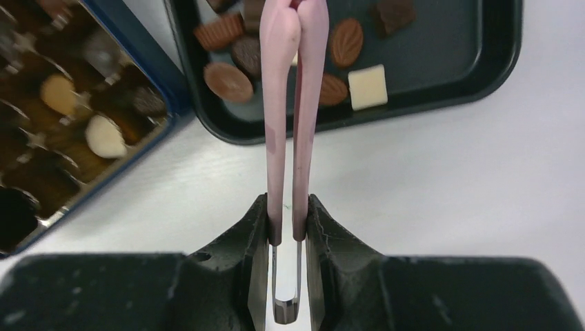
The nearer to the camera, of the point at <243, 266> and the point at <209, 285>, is the point at <209, 285>.
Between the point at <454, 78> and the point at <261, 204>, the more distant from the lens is the point at <454, 78>.
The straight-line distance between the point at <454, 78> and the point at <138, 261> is 26.8 centimeters.
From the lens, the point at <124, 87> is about 20.7 centimeters away.
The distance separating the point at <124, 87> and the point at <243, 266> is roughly 19.3 centimeters.
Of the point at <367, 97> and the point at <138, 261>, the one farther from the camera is the point at <367, 97>.
